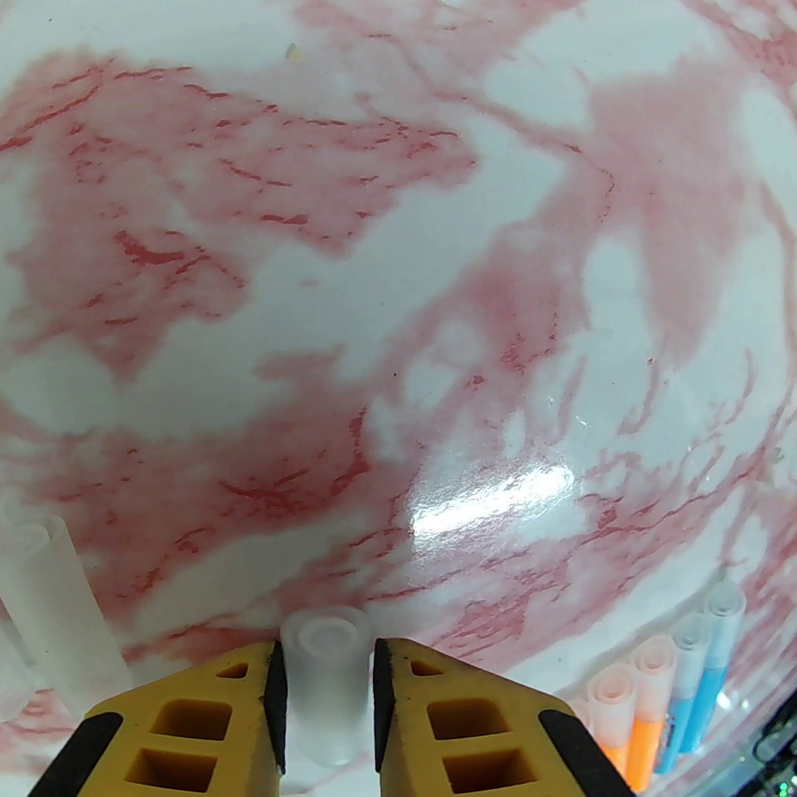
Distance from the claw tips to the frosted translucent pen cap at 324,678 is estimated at 8 mm.
